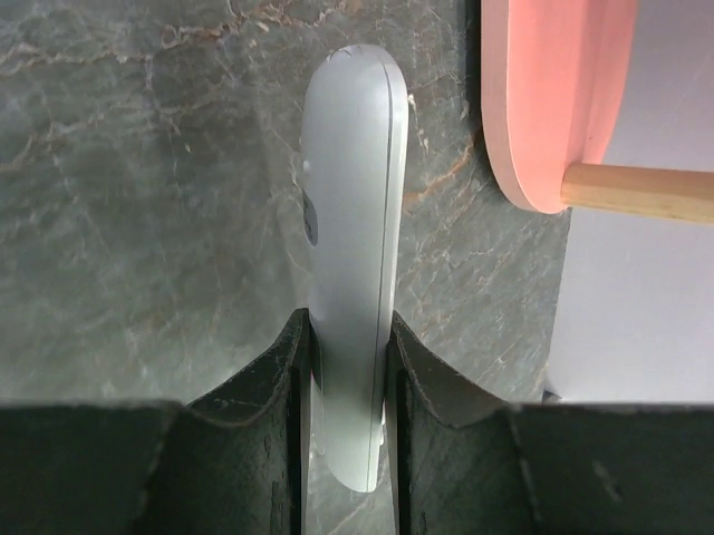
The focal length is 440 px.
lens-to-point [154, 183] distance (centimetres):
14.0
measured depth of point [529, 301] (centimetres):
37.5
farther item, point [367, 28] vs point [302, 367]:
point [367, 28]
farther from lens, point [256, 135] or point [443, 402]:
point [256, 135]
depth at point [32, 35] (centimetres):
11.0
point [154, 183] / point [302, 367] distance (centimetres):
8.2
